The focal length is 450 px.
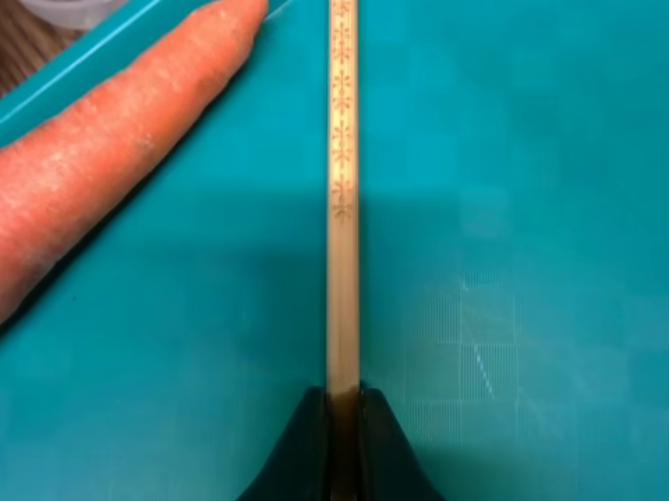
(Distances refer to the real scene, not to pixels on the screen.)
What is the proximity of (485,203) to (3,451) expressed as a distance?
123 mm

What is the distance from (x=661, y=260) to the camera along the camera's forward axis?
105mm

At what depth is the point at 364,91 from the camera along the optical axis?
0.11 m

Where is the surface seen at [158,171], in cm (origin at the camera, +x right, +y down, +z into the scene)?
(-4.3, -1.9, 11.0)

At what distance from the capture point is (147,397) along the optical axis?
0.334 feet

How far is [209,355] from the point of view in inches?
4.05

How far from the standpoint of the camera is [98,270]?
106mm

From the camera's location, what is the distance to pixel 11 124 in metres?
0.10

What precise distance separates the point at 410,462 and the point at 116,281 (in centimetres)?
7.8

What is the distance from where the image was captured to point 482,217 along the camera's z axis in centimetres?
10.7

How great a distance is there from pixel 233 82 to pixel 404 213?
2.12 inches

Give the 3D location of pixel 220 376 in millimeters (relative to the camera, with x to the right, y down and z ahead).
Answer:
(-25, 28, 102)

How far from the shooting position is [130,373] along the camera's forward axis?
0.10m

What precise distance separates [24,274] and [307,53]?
0.08 metres

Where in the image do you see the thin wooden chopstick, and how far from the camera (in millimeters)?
[342,196], 104 millimeters
